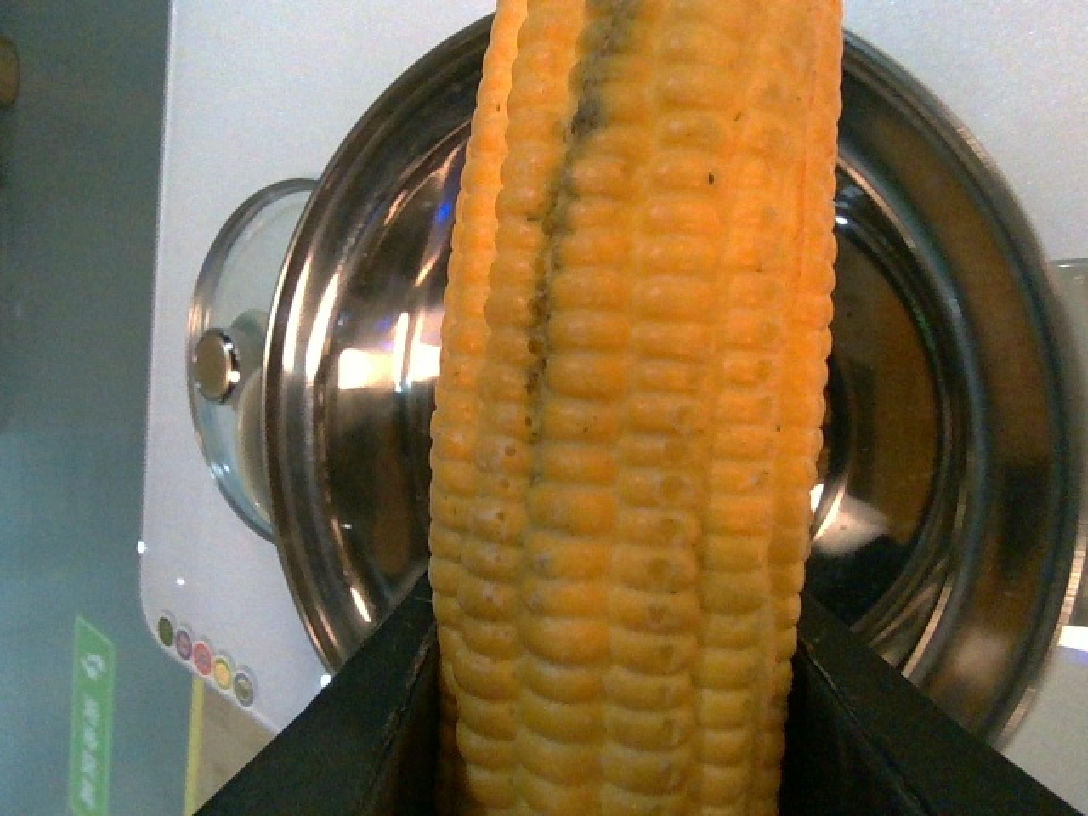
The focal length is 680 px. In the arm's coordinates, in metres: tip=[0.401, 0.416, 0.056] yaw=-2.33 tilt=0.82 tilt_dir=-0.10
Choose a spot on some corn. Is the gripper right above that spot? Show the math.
Corn: at (636, 340)
Spot straight below the gripper: (597, 567)
Error right in the image: about 0.020 m
Error up in the image: about 0.027 m
Image right, in the arm's axes = (cos(yaw), sin(yaw)) = (cos(-2.33), sin(-2.33)) = (-0.688, -0.725)
Image up, in the arm's axes = (-sin(yaw), cos(yaw)) = (0.725, -0.688)
Move = error right * image right + error up * image up = 0.020 * (-0.688, -0.725) + 0.027 * (0.725, -0.688) = (0.006, -0.033) m
Goal = tip + move = (0.401, 0.416) + (0.006, -0.033) = (0.407, 0.383) m
Distance to move = sqrt(0.006^2 + (-0.033)^2) = 0.034 m
Lined up (within 0.02 m)? 0.034 >= 0.02, so no
